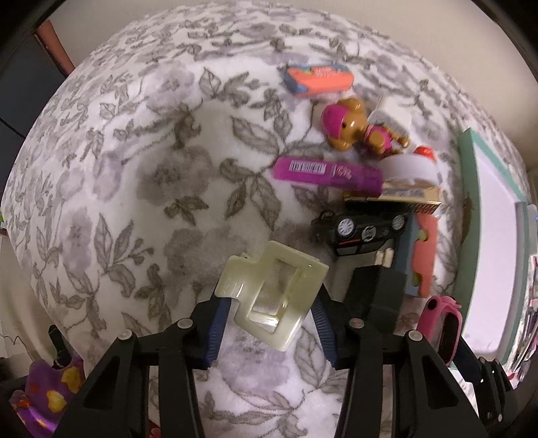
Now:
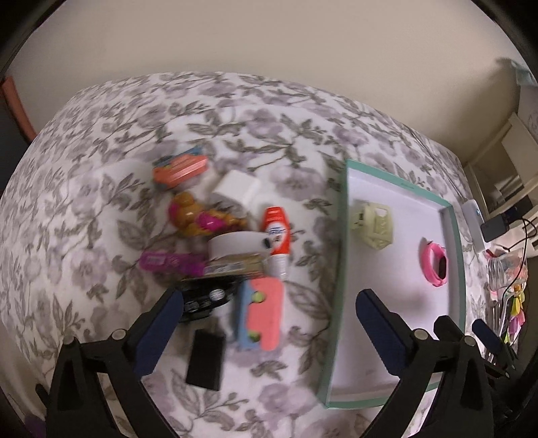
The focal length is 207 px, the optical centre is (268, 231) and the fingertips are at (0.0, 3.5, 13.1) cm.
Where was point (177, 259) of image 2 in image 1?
[347, 169]
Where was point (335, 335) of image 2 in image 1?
[470, 288]
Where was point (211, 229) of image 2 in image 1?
[387, 147]
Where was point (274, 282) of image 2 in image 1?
[433, 222]
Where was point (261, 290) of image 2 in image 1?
[425, 228]
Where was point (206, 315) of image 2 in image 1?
[376, 248]
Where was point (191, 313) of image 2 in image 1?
[363, 242]
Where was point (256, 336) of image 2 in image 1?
[417, 279]
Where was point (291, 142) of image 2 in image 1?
[416, 94]
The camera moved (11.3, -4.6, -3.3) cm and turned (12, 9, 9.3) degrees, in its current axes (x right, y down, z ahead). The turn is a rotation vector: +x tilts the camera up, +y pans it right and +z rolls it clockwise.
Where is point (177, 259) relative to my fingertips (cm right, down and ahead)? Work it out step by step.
Match in image 1: (347, 169)
Lens distortion: too large to triangulate
Depth by eye ≈ 17.8 cm
Right of the camera ≈ -8.5 cm
Down from the camera ≈ 2.6 cm
Offset = (right, down, depth) - fingertips = (-8.5, 2.6, 17.8) - (0.0, 3.5, 13.1) = (-8.5, -0.9, 4.7) cm
Between the fingers? no
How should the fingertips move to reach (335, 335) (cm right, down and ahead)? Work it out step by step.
Match in image 1: (470, 288)
Lens distortion: too large to triangulate
Depth by eye ≈ 16.8 cm
Right of the camera ≈ 6.3 cm
Down from the camera ≈ 9.7 cm
Offset = (right, down, depth) - fingertips = (6.3, 9.7, 16.8) - (0.0, 3.5, 13.1) = (6.3, 6.2, 3.7) cm
Between the fingers? no
